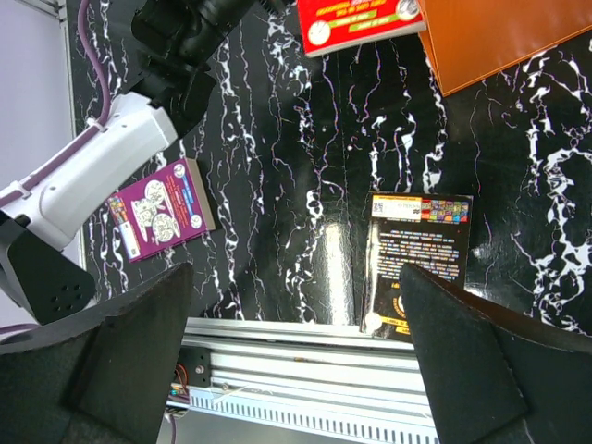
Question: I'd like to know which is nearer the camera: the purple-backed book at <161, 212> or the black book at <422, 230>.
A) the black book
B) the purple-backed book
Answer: A

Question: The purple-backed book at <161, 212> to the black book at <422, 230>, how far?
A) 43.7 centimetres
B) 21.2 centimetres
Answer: A

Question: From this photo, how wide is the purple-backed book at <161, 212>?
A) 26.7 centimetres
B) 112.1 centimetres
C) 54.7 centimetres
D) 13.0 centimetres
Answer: D

